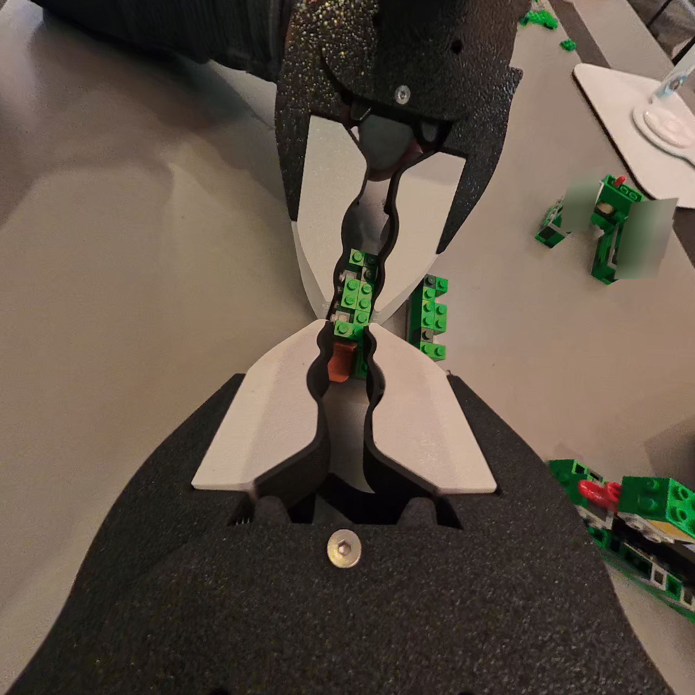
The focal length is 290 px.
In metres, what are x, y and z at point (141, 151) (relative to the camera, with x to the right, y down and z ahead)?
(-0.134, -0.128, 0.190)

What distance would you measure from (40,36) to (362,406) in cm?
34.3

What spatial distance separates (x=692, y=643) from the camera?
0.483 ft

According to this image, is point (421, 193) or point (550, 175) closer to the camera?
point (421, 193)

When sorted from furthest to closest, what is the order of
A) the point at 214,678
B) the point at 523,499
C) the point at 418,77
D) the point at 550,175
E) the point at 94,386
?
the point at 550,175, the point at 94,386, the point at 418,77, the point at 523,499, the point at 214,678

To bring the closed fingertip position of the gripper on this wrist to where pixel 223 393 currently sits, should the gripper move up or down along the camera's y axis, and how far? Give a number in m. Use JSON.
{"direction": "down", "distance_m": 0.023}

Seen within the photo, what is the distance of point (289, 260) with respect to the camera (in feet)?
0.598

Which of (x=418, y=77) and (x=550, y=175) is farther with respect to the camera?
(x=550, y=175)

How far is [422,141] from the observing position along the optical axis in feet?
0.411

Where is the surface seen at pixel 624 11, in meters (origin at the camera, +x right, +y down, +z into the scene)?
(0.452, -0.549, 0.476)

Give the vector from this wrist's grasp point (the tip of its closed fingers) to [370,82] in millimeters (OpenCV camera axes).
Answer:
(9, -89, -34)

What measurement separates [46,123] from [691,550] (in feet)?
1.296

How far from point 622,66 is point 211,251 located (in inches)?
23.41

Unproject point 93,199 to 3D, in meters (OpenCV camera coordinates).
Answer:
(-0.148, -0.086, 0.170)

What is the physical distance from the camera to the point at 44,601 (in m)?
0.108

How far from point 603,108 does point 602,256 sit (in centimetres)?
23.7

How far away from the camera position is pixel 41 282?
0.148m

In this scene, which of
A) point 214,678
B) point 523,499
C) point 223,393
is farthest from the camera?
point 223,393

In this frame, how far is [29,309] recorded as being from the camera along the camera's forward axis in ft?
0.468

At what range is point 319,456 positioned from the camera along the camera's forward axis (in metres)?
0.071

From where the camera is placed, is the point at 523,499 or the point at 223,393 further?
the point at 223,393

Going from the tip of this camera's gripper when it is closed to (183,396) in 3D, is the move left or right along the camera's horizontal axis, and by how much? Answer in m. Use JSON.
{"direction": "left", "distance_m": 0.080}

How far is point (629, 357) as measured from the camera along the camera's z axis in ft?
0.687

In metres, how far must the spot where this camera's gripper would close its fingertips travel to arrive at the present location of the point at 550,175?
0.272

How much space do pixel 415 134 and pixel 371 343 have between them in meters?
0.096

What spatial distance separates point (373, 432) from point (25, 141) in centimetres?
26.7

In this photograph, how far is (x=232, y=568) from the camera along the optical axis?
0.154 ft
